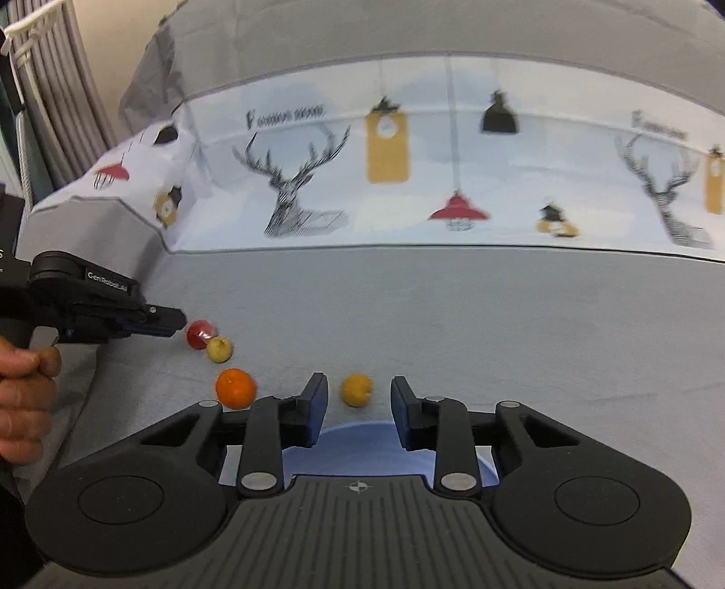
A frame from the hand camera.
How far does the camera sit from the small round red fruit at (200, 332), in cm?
Roughly 32.8 centimeters.
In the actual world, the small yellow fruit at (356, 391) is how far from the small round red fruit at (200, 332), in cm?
Roughly 18.0 centimeters.
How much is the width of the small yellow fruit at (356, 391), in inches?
Roughly 1.0 inches.
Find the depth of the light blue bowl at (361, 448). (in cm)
Roughly 23.4 centimeters.
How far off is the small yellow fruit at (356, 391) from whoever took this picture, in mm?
Roughly 268 millimeters.
